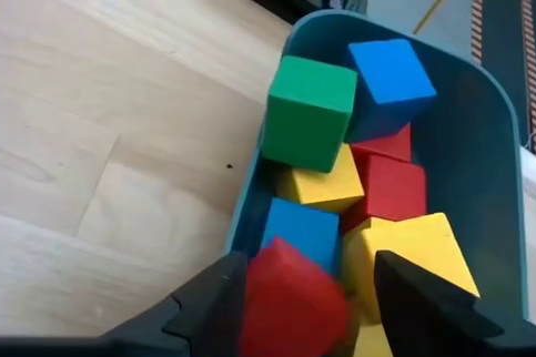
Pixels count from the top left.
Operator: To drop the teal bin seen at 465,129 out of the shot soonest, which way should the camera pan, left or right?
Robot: left
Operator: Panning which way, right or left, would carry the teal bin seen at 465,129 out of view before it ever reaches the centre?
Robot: left
